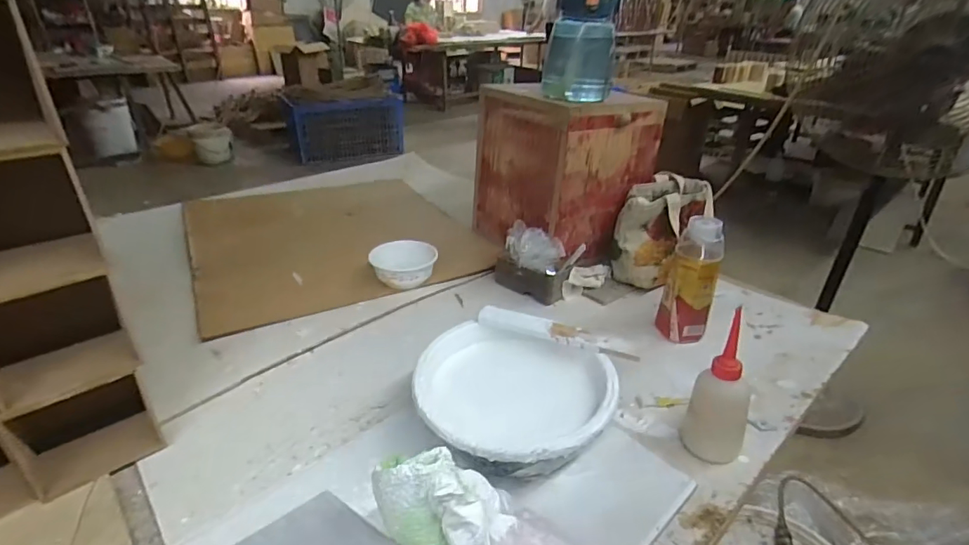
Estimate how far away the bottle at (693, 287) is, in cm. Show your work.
Edges: (707, 216), (676, 343)
Physical span across the view: about 19.4 cm
Span in pixels = sqrt((707 - 676)^2 + (343 - 216)^2) = 131 px
Focal length: about 500 px
Distance from the camera = focal length * physical span / span in pixels = 500 * 19.4 / 131 = 74.0 cm
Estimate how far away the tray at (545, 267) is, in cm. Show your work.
Edges: (507, 231), (578, 258)
Physical span across the view: about 13.4 cm
Span in pixels = sqrt((578 - 507)^2 + (258 - 231)^2) = 76 px
Distance from the camera = focal length * physical span / span in pixels = 500 * 13.4 / 76 = 88.2 cm
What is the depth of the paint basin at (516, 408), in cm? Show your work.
Edges: (413, 399), (618, 399)
Physical span across the view: about 22.9 cm
Span in pixels = 618 - 413 = 205 px
Distance from the camera = focal length * physical span / span in pixels = 500 * 22.9 / 205 = 55.9 cm
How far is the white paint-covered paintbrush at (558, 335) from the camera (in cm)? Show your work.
Edges: (479, 313), (633, 350)
Physical span across the view: about 19.5 cm
Span in pixels = sqrt((633 - 479)^2 + (350 - 313)^2) = 158 px
Distance from the camera = focal length * physical span / span in pixels = 500 * 19.5 / 158 = 61.7 cm
